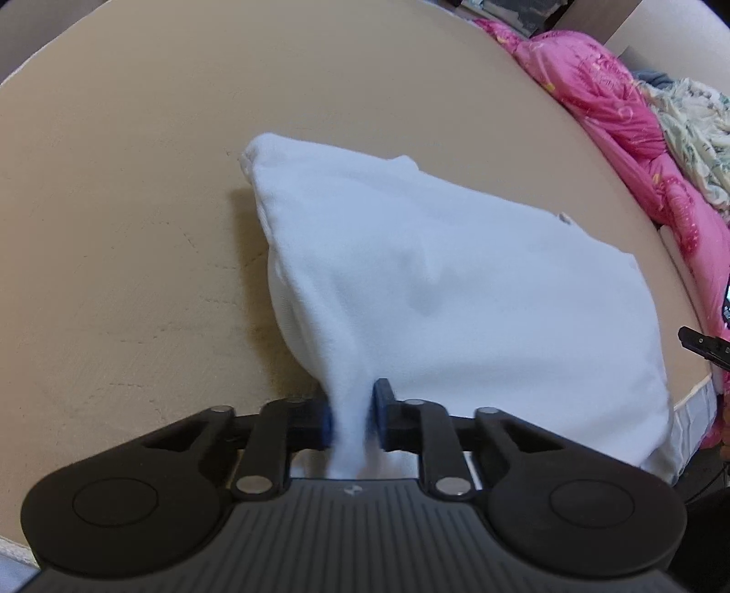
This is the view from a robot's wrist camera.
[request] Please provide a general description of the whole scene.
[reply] A white cloth lies across a tan surface, with part of it between the dark jaws of a gripper in the foreground. Bright pink fabric and a pale patterned fabric are visible towards the upper right. Part of another dark device can be seen at the right edge.
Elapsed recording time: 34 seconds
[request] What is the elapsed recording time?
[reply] The elapsed recording time is 34 seconds.
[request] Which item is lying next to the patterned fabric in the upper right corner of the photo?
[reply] A bright pink fabric.
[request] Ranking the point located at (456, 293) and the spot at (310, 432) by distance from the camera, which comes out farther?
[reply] the point located at (456, 293)
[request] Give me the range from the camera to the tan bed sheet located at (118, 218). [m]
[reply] approximately 0.155 meters
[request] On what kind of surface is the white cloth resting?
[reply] The white cloth is resting on a flat surface with a plain tan covering.
